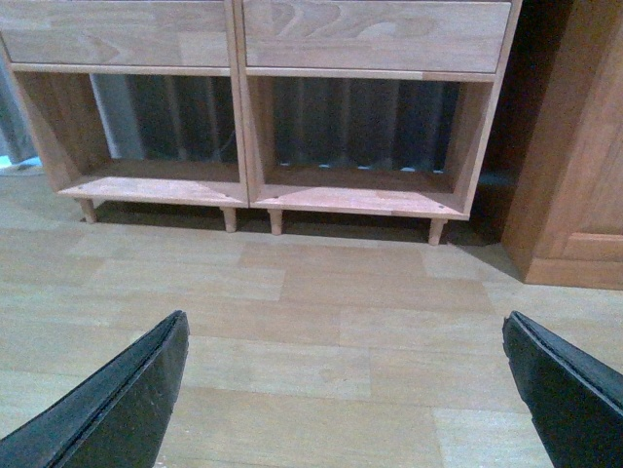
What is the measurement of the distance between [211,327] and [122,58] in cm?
66.4

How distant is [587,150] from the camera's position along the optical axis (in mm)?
803

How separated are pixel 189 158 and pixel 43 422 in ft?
4.704

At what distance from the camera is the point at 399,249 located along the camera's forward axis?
3.683 ft

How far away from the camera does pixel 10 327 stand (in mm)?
852

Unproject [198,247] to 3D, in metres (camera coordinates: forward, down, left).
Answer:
(1.128, 0.025, 0.330)

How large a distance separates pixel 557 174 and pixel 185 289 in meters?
0.912

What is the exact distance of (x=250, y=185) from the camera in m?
1.091

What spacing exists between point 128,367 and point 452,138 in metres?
1.226

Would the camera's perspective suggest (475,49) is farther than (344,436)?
Yes

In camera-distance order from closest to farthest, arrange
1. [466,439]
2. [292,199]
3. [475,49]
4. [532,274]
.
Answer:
[466,439] → [475,49] → [532,274] → [292,199]

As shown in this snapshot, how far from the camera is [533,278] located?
97.4cm

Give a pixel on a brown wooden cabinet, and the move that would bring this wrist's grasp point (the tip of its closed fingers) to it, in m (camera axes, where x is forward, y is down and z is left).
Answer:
[574, 146], offset (0.700, -0.214, -0.541)

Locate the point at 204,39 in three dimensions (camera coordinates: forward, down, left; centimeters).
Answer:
(87.0, -45.0, 24.1)

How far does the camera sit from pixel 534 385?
88 millimetres

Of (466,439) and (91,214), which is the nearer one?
(466,439)

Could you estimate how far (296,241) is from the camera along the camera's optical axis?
1155 mm

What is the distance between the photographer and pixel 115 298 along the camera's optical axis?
0.939m
